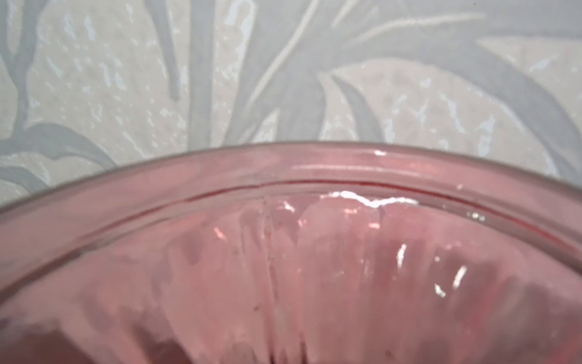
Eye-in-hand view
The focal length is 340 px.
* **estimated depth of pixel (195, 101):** 0.251 metres.
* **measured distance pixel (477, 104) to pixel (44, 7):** 0.282 metres.
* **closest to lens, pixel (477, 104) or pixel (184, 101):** Pixel (477, 104).
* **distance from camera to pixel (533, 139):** 0.190 metres.
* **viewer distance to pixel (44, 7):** 0.260 metres.
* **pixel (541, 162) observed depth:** 0.193 metres.
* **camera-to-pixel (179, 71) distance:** 0.247 metres.
